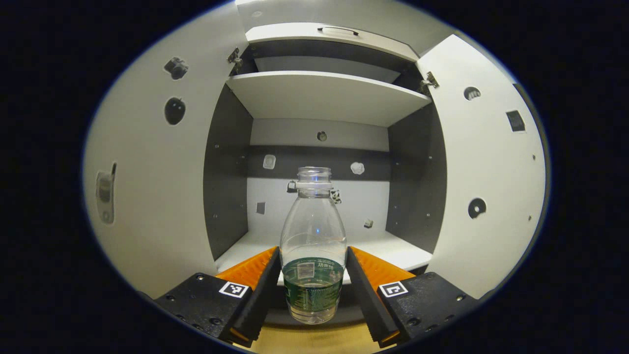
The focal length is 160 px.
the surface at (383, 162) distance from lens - 0.510 metres.
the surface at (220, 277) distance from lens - 0.078 metres.
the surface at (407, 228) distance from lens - 0.390 metres.
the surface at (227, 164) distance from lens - 0.323 metres.
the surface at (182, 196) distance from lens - 0.151 metres.
